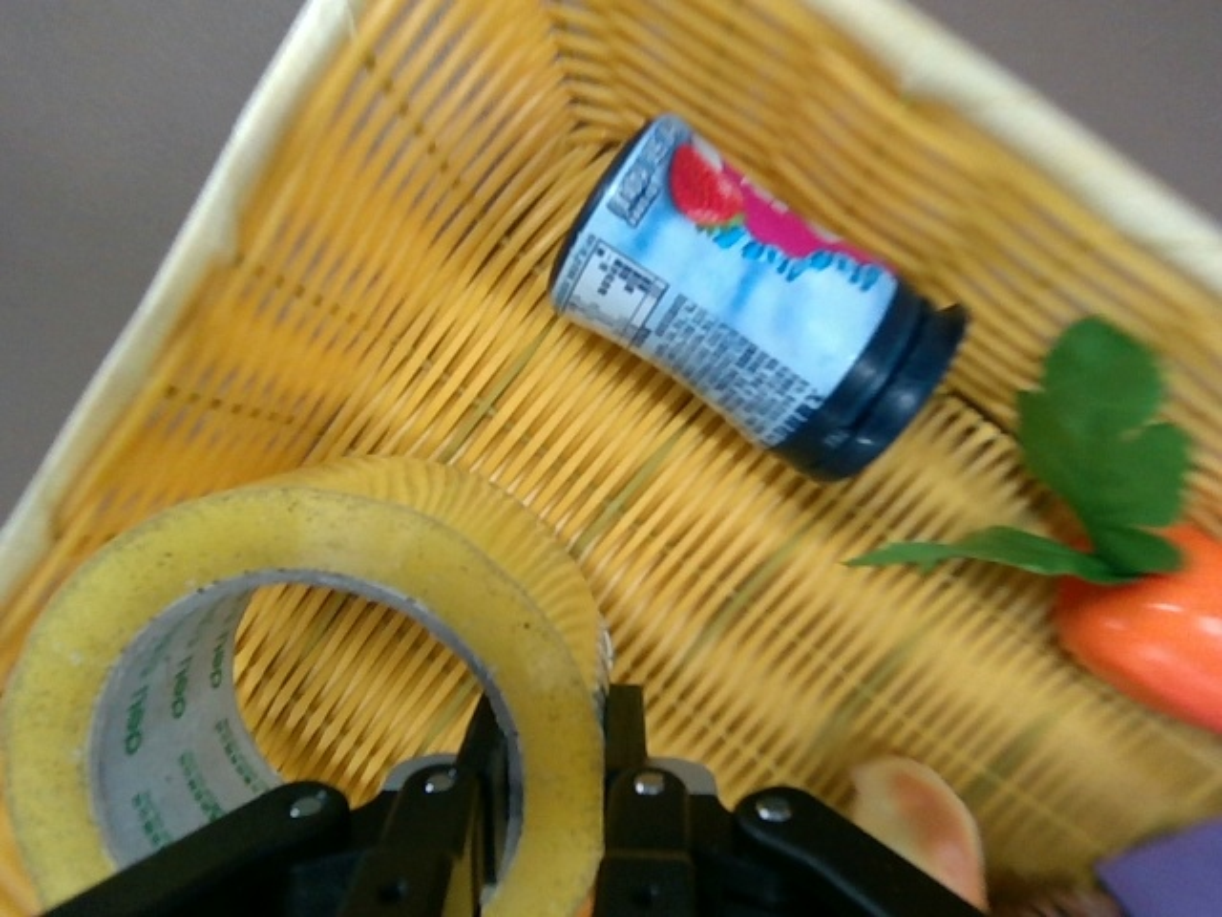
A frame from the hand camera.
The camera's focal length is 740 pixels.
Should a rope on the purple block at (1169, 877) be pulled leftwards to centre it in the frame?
Yes
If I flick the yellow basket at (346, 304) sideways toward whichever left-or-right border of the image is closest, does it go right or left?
Left
